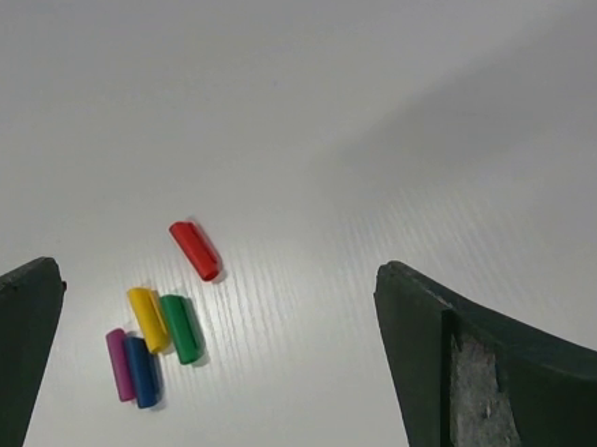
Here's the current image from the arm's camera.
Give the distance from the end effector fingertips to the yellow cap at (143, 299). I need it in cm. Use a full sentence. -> The straight-line distance between the gripper tips and the yellow cap at (143, 299) is 18.5 centimeters.
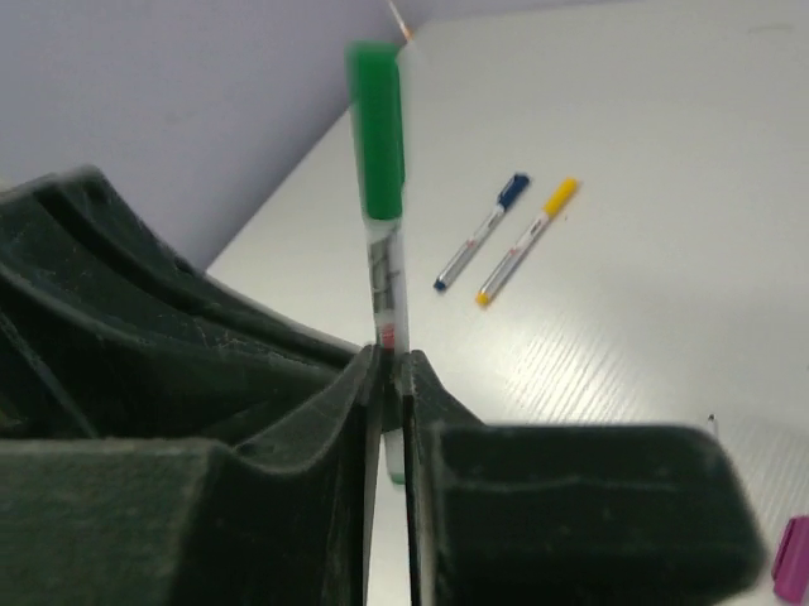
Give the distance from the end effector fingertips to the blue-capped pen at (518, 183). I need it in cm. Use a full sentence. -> The straight-line distance between the gripper tips and the blue-capped pen at (518, 183) is 35.8 centimeters.
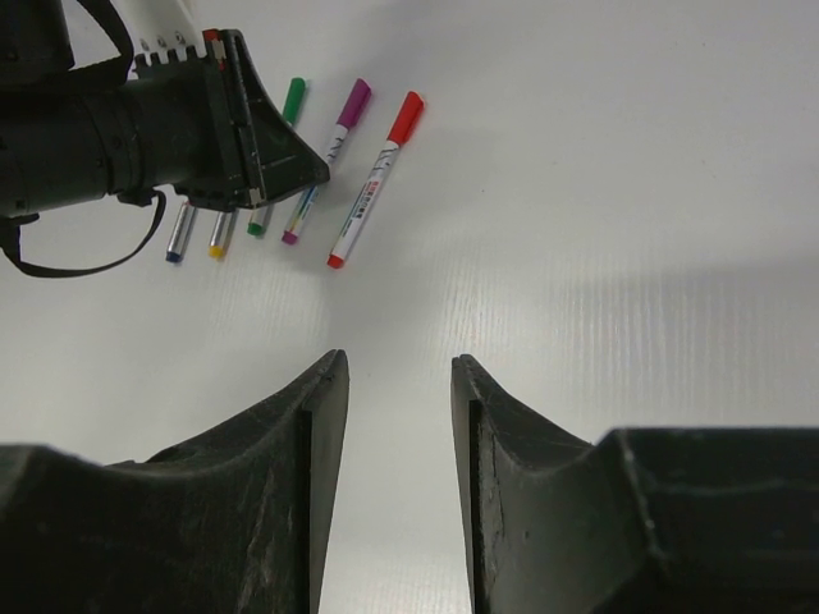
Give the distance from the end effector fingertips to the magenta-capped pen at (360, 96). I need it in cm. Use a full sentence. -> The straight-line distance between the gripper tips and the magenta-capped pen at (360, 96) is 29.8 centimeters.
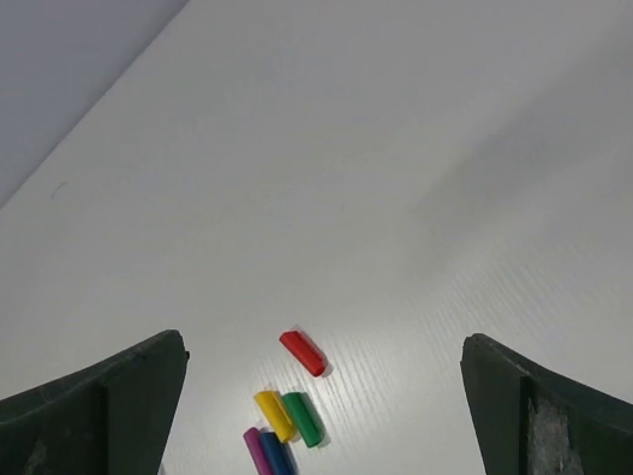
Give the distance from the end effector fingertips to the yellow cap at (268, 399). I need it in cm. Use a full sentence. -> The straight-line distance between the gripper tips and the yellow cap at (268, 399) is 21.3 centimeters.
